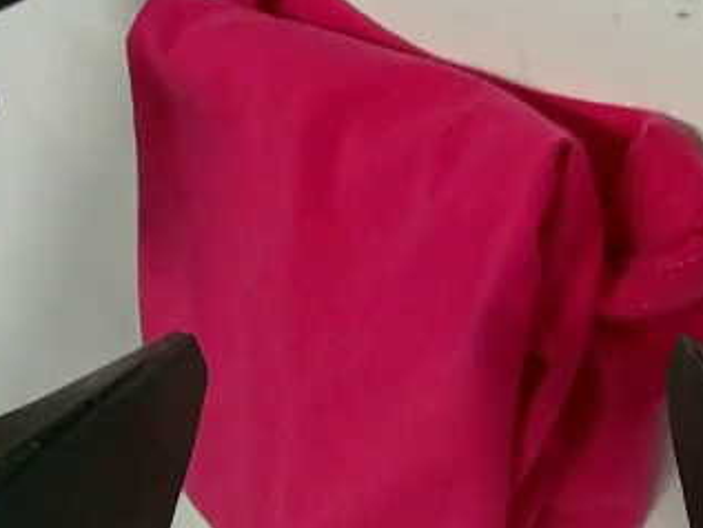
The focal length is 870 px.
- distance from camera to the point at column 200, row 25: 11.8 inches
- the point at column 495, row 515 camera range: 8.5 inches
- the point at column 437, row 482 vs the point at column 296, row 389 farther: the point at column 296, row 389
